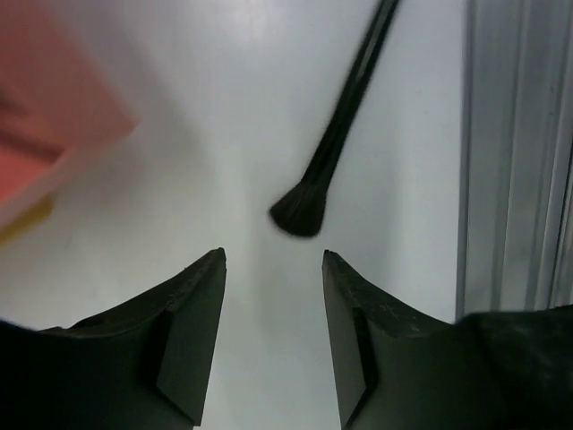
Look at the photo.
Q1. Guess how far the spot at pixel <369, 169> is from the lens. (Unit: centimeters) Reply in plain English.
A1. About 24.2 cm.

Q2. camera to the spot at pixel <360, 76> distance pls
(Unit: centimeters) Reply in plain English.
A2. Estimated at 21.5 cm.

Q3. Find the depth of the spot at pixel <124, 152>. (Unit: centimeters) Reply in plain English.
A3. The spot at pixel <124, 152> sits about 24.2 cm away.

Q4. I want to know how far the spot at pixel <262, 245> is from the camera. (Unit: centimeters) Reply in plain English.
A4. Roughly 26.7 cm.

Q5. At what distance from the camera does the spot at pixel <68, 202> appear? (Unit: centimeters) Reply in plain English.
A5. The depth is 25.7 cm.

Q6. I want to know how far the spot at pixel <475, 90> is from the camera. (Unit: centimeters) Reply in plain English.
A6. Estimated at 22.1 cm.

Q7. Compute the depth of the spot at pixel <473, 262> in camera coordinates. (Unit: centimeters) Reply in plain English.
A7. 26.8 cm from the camera.

